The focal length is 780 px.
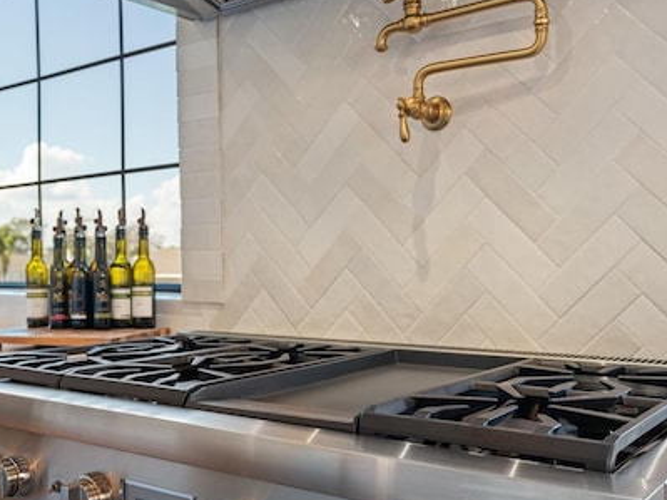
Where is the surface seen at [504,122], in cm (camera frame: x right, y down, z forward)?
(31, -23, 144)

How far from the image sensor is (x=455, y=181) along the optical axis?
150cm

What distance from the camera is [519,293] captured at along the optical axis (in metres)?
1.42

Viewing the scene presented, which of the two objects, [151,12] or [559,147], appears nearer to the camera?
[559,147]

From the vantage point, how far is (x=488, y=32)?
1.46 metres

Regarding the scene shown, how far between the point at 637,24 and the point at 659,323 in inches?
19.4

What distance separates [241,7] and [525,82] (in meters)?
0.73

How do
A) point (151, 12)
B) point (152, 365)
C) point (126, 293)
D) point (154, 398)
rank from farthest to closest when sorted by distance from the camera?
point (151, 12)
point (126, 293)
point (152, 365)
point (154, 398)

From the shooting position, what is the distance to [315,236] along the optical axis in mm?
1691

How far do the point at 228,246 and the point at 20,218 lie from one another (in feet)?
3.86

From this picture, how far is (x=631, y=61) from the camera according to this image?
132cm

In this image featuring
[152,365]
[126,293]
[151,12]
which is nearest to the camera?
[152,365]

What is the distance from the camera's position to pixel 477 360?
1.34 m

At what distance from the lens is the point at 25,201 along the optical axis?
264 centimetres

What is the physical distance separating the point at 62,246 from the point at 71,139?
2.05ft

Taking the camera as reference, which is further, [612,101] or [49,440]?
[612,101]

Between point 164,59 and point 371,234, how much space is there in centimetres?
97

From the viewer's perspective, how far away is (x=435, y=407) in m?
0.89

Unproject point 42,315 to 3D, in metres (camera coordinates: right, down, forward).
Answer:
(-0.76, 0.17, 1.99)

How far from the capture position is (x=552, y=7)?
139 centimetres

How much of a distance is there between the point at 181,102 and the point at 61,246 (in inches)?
19.2

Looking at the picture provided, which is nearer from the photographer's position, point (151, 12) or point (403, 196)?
point (403, 196)

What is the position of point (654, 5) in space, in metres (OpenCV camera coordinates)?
(0.52, -0.40, 1.30)
